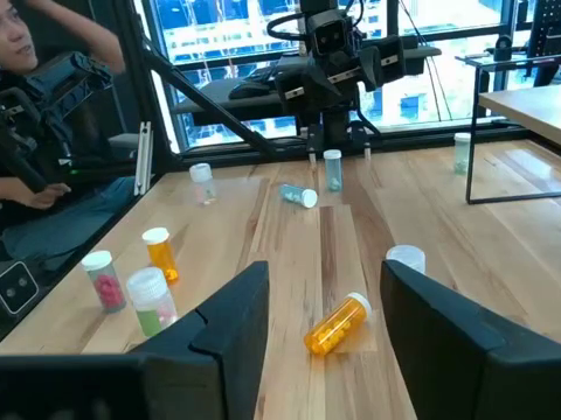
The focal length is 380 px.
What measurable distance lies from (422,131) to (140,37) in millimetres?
576

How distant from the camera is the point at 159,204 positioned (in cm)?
64.0

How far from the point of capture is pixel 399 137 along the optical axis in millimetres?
762

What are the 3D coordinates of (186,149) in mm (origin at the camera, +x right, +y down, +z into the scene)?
(-204, -131, 834)

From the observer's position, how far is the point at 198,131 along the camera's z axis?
34.01 inches

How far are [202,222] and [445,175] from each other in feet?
1.281

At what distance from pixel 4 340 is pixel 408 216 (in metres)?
0.473

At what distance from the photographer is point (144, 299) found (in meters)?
0.325

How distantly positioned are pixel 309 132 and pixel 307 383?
57.5 cm

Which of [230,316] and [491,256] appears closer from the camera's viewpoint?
[230,316]

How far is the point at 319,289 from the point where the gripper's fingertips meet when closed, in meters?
0.284

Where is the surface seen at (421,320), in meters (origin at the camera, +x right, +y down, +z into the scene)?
(0.030, 0.023, 0.079)

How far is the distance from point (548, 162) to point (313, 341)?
1.755ft

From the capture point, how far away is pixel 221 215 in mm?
577

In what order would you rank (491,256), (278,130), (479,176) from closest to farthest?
1. (491,256)
2. (479,176)
3. (278,130)

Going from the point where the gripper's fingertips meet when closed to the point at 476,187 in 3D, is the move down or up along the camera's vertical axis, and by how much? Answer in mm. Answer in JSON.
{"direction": "up", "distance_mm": 53}

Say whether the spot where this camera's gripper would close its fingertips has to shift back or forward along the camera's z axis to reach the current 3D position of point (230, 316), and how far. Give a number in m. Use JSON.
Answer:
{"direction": "back", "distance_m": 0.037}

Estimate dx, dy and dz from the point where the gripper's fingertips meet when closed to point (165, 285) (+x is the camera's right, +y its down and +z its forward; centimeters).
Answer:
(-11.7, 4.8, 23.1)

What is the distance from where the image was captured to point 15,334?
38.2 centimetres

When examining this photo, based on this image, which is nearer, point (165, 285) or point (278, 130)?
point (165, 285)

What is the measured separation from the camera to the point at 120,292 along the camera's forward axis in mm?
400

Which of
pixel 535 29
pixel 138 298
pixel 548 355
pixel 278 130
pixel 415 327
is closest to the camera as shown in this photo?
pixel 548 355

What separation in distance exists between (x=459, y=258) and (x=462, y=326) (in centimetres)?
37.2

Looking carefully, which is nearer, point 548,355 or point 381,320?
point 548,355

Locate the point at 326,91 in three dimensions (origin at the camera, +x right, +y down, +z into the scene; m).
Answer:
(0.066, -0.169, 0.538)

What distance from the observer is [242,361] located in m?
0.072

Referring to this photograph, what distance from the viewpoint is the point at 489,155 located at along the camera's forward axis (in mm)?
656
